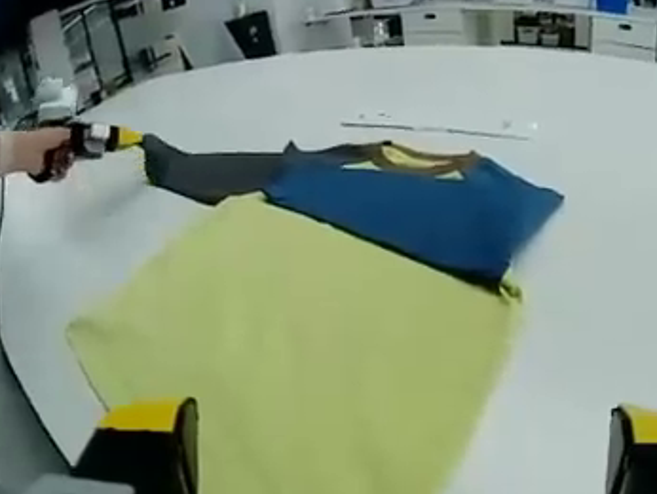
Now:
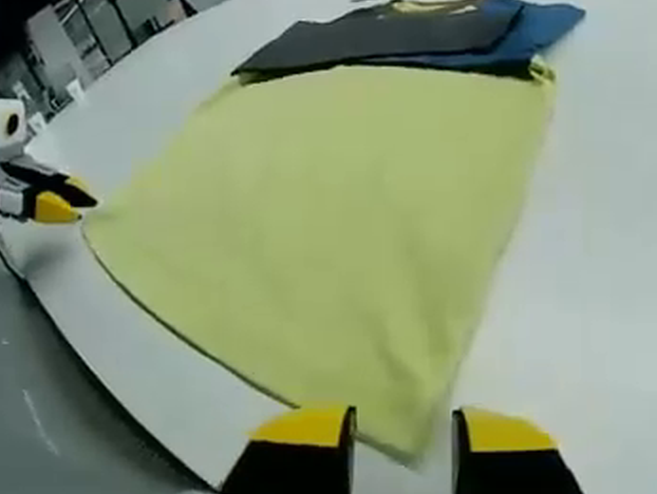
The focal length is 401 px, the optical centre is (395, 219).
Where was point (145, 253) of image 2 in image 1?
[137, 397]
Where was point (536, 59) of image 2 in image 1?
[507, 275]
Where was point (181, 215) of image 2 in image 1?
[171, 368]
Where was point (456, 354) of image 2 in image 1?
out of view
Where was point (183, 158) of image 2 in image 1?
[169, 292]
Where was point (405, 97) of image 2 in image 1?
[384, 294]
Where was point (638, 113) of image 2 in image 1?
[588, 346]
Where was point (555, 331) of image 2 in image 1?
out of view
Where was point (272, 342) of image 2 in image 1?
out of view
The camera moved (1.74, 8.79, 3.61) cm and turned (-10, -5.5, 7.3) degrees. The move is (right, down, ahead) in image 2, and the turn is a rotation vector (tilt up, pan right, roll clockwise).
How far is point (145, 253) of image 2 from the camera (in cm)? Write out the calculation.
In image 1: (137, 397)
Lens distortion: too large to triangulate
Depth ~ 23.4 cm
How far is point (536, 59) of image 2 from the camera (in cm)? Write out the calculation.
In image 1: (507, 275)
Lens distortion: too large to triangulate
Depth ~ 24.3 cm
